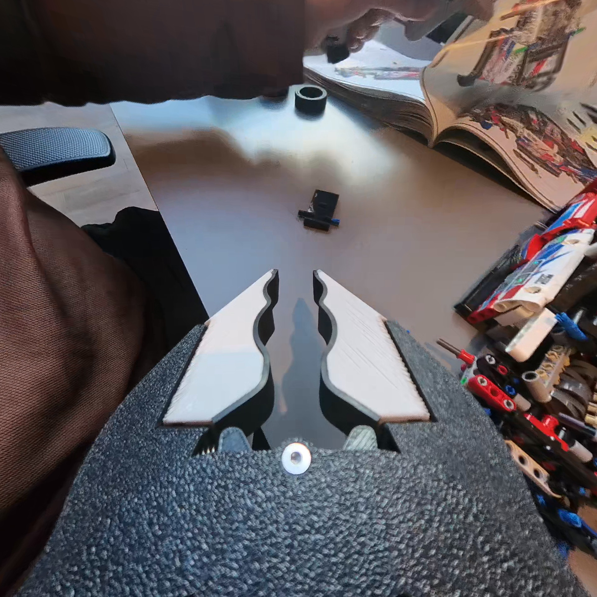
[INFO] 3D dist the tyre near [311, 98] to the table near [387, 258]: 25.1 centimeters.
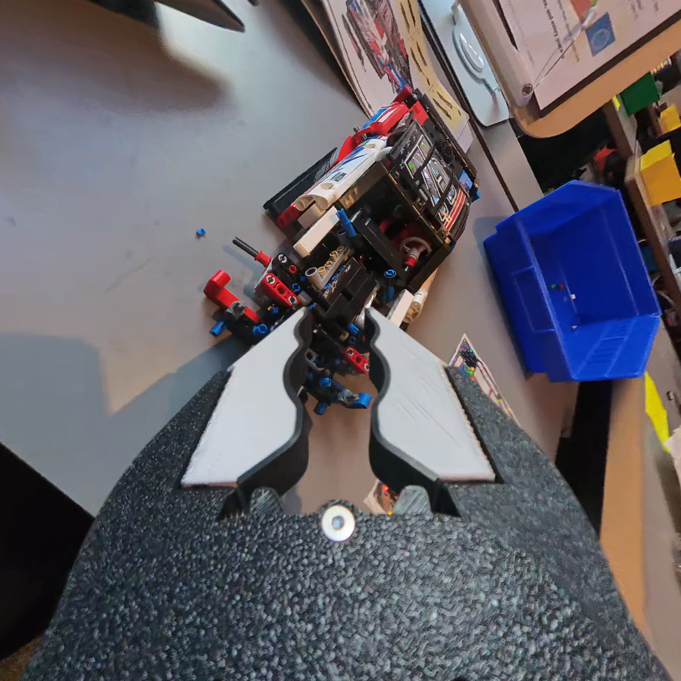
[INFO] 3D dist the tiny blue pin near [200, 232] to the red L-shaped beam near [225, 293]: 4.0 centimeters.
